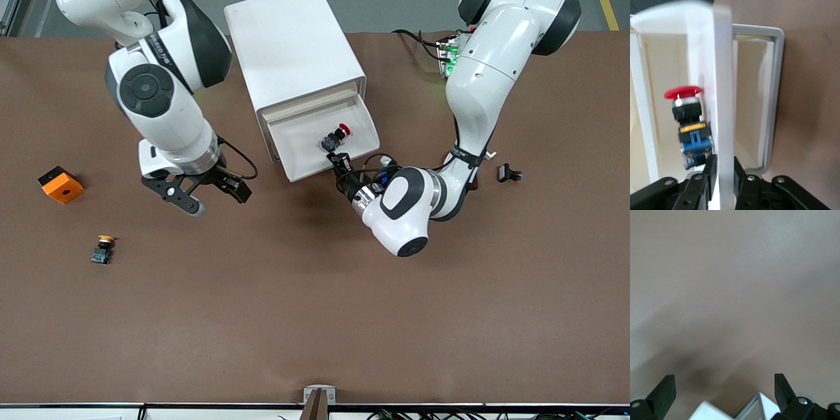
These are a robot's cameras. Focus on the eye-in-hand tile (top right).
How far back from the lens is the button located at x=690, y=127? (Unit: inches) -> about 6.6 in
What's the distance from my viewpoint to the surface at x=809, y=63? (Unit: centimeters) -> about 24.2 cm
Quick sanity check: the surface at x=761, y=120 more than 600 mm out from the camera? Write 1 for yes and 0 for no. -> 0
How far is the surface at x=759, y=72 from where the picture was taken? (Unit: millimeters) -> about 315 mm
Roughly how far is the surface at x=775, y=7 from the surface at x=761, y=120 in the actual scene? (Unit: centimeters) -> about 20.5 cm
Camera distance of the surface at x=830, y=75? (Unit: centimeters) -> about 21.4 cm
